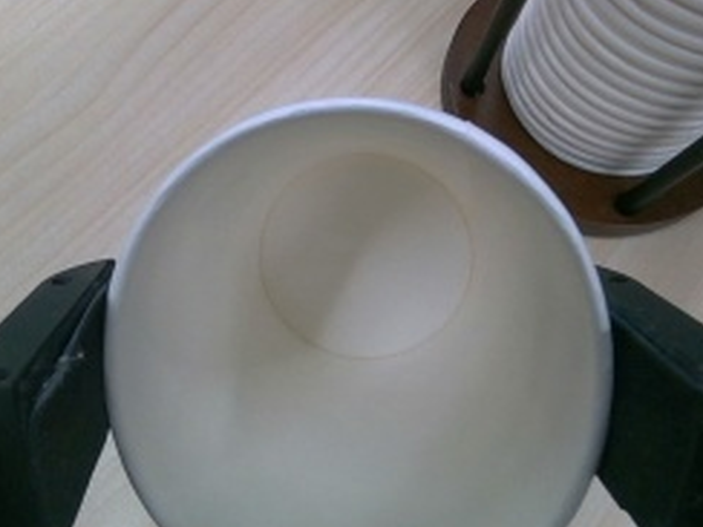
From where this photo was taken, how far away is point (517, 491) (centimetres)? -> About 8.8 cm.
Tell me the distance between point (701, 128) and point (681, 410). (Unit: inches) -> approx 5.8 in
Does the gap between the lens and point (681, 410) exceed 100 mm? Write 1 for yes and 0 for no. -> 0
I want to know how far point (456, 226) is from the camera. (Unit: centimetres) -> Its depth is about 11.4 cm.
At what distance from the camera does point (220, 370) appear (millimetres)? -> Somewhere near 102 mm.
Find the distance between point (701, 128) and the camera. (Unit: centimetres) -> About 19.4 cm from the camera.
